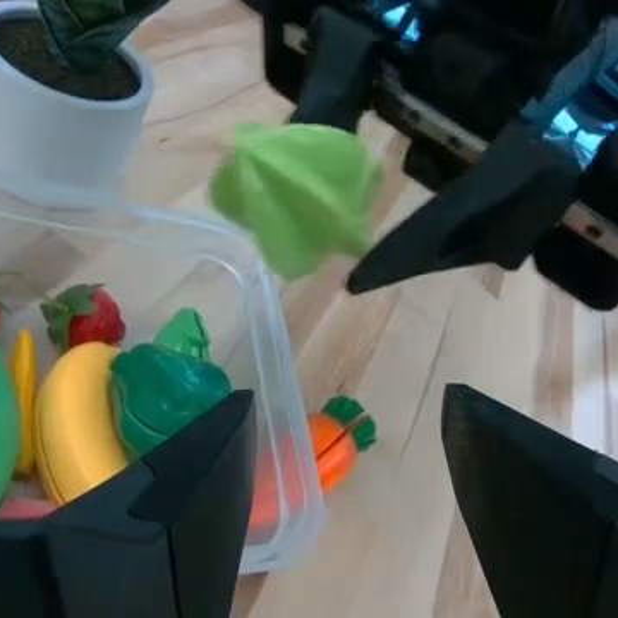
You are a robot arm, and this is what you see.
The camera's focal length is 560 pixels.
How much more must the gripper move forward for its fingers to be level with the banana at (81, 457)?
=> 8.6 cm
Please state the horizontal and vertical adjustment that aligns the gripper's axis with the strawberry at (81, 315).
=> Left: 11.1 cm / down: 3.3 cm
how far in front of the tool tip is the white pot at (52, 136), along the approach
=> 21.0 cm
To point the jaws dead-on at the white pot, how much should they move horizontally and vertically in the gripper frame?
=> Left: 14.0 cm / up: 4.4 cm
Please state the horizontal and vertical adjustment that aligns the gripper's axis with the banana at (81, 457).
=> Left: 9.3 cm / down: 7.0 cm
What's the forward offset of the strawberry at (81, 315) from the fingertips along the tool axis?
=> 14.7 cm
